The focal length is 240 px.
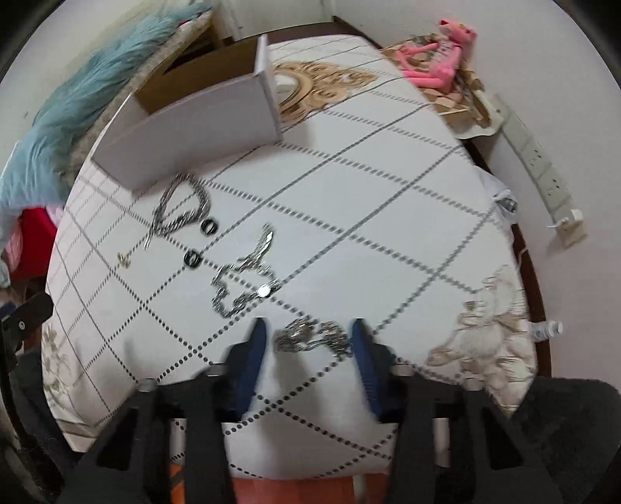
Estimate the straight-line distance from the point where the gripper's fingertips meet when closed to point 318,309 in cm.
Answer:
1.4

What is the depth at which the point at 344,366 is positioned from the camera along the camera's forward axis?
124mm

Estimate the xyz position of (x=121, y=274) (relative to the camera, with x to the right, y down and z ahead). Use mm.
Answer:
(-170, 10, 169)

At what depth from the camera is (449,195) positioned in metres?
0.149

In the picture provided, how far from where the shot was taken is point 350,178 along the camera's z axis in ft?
0.539

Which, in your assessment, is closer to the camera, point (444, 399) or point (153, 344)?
point (444, 399)

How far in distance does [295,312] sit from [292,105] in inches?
7.93

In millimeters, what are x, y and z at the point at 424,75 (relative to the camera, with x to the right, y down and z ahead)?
(363, -589, 507)

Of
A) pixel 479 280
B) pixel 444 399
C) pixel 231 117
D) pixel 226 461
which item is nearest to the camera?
pixel 226 461

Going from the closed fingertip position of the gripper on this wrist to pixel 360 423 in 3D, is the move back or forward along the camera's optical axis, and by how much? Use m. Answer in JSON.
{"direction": "back", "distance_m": 0.018}

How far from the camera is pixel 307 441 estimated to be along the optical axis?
111 mm

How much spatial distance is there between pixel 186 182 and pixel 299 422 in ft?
0.688

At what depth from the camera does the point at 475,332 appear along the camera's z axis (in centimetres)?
11.7

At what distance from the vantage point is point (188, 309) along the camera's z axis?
0.149 m

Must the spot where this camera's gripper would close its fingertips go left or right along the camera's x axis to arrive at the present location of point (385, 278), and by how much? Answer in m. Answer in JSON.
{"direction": "right", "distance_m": 0.044}

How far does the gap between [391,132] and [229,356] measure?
8.02 inches

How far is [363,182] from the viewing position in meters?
0.162

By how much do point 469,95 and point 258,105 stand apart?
0.716m

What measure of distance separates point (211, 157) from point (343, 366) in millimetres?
199

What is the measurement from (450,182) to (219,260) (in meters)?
0.179

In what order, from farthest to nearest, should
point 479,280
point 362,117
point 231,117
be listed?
1. point 362,117
2. point 231,117
3. point 479,280

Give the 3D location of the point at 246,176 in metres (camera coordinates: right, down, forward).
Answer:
(-0.050, -0.070, 0.179)

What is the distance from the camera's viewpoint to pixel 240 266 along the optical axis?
0.153 meters

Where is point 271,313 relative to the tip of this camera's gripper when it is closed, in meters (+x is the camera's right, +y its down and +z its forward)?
(-0.023, -0.007, 0.011)

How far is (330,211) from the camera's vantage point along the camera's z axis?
0.516ft

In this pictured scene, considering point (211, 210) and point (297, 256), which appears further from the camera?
point (211, 210)
